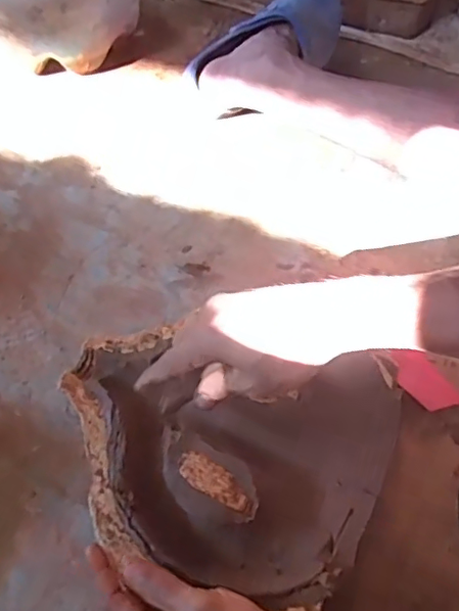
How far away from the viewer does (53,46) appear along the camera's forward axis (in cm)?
72.0

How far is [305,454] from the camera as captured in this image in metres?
0.475

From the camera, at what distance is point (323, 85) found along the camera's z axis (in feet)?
2.043

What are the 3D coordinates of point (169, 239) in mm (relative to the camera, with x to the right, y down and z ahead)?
(-68, -74, 636)

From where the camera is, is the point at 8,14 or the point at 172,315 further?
the point at 8,14

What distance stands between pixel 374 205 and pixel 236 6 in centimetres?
40.1

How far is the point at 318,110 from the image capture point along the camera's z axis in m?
0.630

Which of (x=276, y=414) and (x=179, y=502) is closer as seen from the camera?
(x=179, y=502)

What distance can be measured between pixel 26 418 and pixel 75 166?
12.80 inches

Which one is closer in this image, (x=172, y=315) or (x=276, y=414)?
(x=276, y=414)

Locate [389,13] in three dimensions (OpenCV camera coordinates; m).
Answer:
(0.232, -0.423, 0.823)

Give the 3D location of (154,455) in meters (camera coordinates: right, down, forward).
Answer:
(-0.061, 0.121, 0.456)

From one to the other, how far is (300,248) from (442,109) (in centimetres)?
19.8

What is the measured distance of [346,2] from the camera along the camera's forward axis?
81.8 cm

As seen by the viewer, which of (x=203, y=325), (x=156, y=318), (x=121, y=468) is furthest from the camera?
(x=156, y=318)

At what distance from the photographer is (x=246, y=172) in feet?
2.577

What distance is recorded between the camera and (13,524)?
0.468 m

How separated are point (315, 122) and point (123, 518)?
0.461 meters

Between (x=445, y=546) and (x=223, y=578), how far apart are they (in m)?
0.199

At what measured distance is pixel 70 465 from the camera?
49.8cm

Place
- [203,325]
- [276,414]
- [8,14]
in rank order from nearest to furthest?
[203,325], [276,414], [8,14]

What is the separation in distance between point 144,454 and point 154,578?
0.317 ft

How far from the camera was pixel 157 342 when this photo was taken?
51.1 cm
